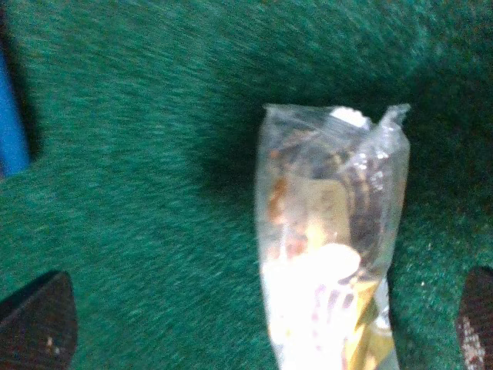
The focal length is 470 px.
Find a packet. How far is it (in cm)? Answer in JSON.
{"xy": [333, 167], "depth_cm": 12.7}
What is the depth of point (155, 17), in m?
0.154
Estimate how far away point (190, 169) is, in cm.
17.0
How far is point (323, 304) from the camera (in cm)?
13.7
